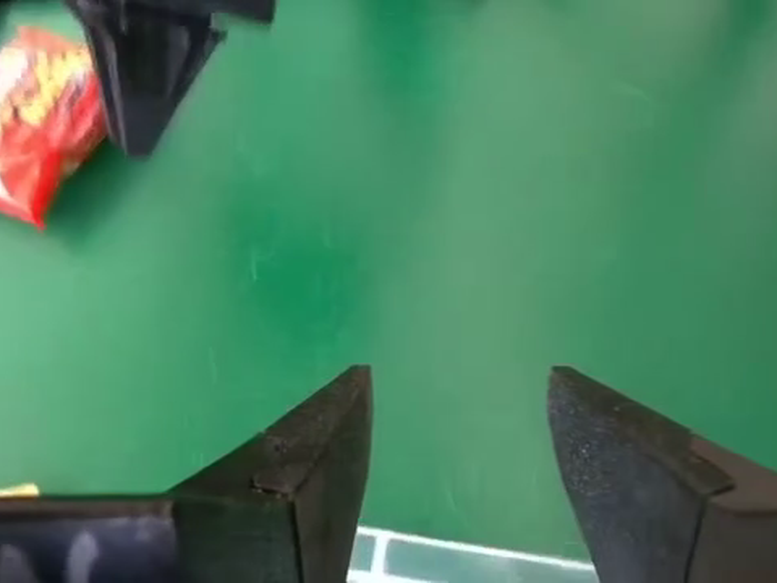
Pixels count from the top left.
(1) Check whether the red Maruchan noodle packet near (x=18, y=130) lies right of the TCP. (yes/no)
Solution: no
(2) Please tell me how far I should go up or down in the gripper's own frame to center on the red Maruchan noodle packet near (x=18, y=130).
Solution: 0.041m up
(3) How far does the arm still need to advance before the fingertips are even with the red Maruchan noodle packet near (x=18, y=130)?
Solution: about 0.272m
